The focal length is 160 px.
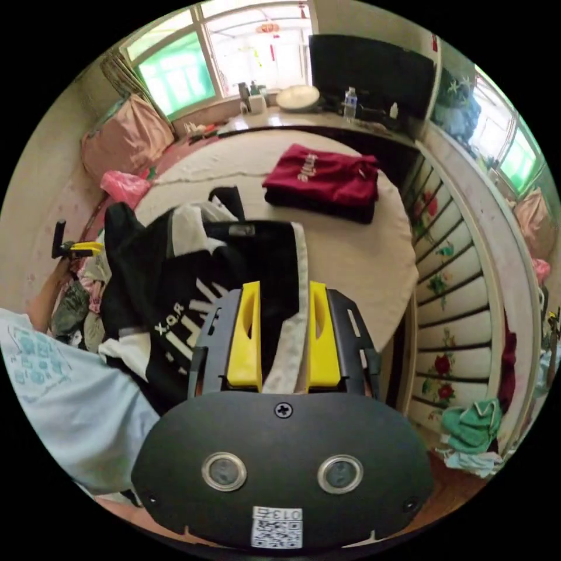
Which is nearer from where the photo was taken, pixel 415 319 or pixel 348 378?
pixel 348 378

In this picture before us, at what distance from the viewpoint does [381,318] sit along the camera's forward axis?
1.095 feet

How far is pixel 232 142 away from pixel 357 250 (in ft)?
2.924

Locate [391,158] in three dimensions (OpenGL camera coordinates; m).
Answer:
(0.696, 0.793, -0.706)

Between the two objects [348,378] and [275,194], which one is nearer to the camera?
[348,378]

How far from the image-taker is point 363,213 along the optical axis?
0.391 metres

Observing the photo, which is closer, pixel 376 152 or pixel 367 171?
pixel 367 171

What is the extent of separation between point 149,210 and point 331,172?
2.542 ft

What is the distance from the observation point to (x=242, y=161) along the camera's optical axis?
1.919 ft

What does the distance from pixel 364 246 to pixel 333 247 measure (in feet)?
0.280

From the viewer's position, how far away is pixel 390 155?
68.3 cm

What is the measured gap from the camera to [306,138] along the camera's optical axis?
2.068 feet

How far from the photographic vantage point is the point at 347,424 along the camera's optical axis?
38 mm

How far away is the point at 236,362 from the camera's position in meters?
0.065

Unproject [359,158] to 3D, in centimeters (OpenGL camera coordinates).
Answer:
(24.5, 39.9, -39.2)

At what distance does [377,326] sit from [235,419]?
0.374 metres

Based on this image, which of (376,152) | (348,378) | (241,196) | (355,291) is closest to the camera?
(348,378)

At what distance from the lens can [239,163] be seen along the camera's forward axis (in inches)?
22.90

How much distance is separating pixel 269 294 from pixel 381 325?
26.9 cm

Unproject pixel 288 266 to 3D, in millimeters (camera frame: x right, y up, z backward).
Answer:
(17, 41, -369)

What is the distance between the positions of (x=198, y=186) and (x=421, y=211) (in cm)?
118.8

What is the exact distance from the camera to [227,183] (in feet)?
1.774

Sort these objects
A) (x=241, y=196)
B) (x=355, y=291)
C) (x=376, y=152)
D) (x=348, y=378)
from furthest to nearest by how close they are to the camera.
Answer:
(x=376, y=152), (x=241, y=196), (x=355, y=291), (x=348, y=378)
